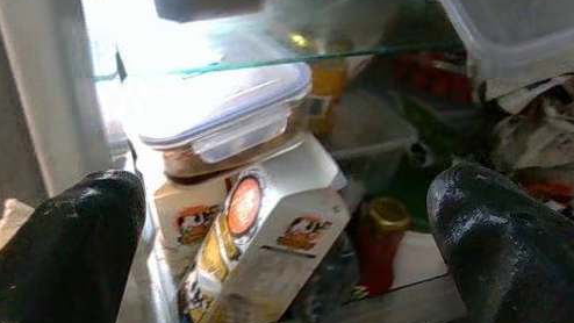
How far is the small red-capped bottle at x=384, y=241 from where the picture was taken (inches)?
16.4 inches
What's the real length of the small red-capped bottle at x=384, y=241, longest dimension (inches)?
3.5 inches
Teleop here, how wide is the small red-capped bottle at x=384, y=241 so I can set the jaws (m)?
0.043 metres
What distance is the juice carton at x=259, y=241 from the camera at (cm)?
35.2 centimetres
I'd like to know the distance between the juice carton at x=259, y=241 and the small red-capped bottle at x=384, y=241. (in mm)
128 millimetres
